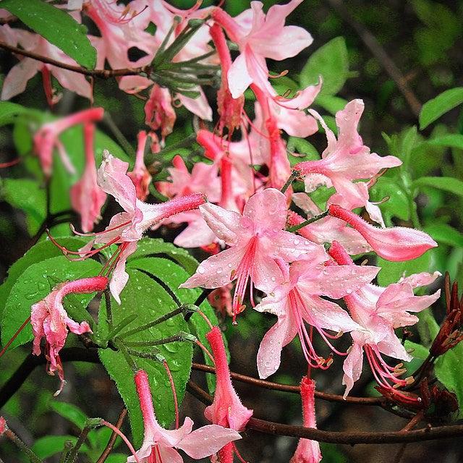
Operator: Work out how far the flower stem at pixel <307, 221> is from the camera's viewpoint. Give it in inches. Reply in plain English.
Robot: In camera coordinates, the flower stem at pixel <307, 221> has a depth of 14 inches.
Operator: Tell me the distance from the camera to the brown branch at pixel <296, 388>. Give it in inches. Reply in plain English.
Robot: The camera sees the brown branch at pixel <296, 388> at a depth of 15 inches.
